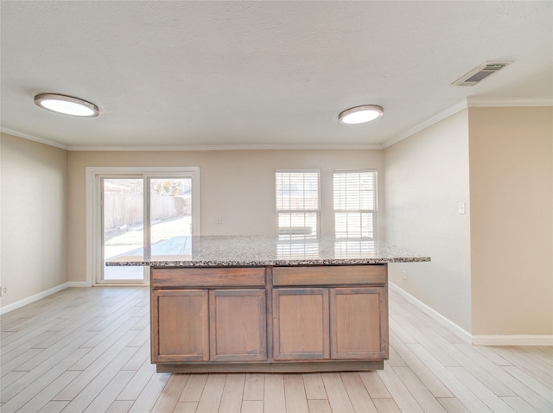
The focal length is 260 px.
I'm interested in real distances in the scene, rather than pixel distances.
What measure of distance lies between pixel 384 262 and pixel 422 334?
1414 mm

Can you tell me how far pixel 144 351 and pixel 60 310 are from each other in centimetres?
185

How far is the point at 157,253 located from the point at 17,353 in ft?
5.49

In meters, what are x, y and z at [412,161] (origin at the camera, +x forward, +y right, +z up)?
(3.51, 1.87, 0.62)

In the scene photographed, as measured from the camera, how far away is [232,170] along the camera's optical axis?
4.36 meters

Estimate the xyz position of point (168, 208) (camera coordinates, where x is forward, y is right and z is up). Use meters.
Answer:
(4.40, -1.86, -0.04)

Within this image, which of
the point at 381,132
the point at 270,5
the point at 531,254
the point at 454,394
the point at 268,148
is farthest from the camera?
the point at 268,148

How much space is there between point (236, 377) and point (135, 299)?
247cm

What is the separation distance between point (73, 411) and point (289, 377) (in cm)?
149

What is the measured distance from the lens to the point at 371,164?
14.5ft

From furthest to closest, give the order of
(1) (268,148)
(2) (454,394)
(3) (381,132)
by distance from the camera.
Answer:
1. (1) (268,148)
2. (3) (381,132)
3. (2) (454,394)

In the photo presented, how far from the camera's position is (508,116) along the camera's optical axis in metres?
2.49

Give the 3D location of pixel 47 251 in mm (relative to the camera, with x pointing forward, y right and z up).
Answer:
(3943, -3522, -699)

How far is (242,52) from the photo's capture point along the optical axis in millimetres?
1672

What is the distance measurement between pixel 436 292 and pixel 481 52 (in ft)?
8.02

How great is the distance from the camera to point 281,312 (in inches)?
79.6

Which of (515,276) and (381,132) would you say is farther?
(381,132)

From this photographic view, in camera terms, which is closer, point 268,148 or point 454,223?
point 454,223

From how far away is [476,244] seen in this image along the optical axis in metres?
2.48

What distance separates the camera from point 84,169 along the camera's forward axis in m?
4.34

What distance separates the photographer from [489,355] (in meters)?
2.29

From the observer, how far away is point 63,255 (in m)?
4.24

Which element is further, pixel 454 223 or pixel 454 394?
pixel 454 223
